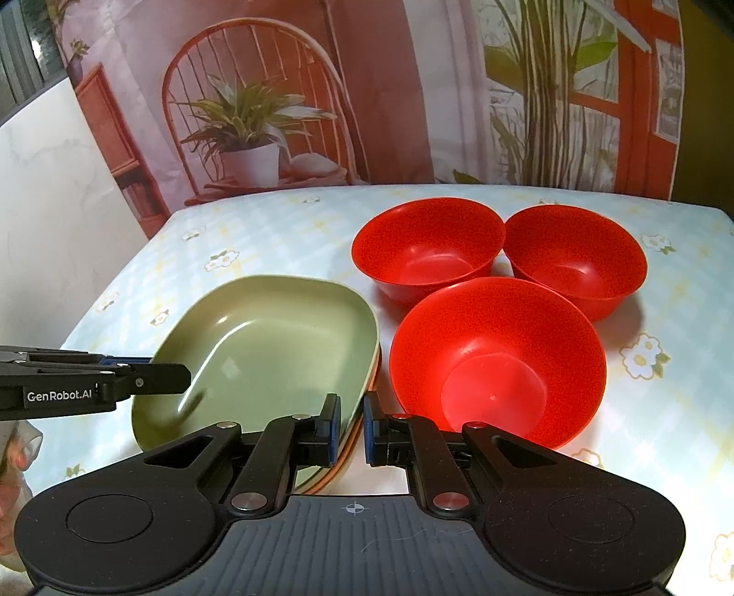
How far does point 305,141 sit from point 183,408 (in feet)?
1.619

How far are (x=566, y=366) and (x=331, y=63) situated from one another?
493mm

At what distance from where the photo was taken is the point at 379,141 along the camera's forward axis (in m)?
0.490

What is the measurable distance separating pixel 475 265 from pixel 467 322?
0.269ft

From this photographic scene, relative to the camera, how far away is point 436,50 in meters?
0.343

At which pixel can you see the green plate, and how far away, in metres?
(276, 339), 0.213 metres

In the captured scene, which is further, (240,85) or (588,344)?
(240,85)

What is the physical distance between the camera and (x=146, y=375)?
16.1 centimetres

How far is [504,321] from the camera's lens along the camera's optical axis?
0.661 ft

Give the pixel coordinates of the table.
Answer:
(285, 220)

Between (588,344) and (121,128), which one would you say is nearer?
(588,344)

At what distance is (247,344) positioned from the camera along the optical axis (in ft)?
0.702

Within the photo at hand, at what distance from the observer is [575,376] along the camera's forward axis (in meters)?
0.156

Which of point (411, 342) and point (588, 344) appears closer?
point (588, 344)

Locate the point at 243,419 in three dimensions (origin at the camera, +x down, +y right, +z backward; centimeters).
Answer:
(5.5, -6.1, -18.1)

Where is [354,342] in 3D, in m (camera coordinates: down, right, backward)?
(0.012, 0.002, -0.193)

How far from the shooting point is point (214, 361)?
0.209 m

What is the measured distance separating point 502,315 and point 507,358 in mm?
28

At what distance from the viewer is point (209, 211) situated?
546mm
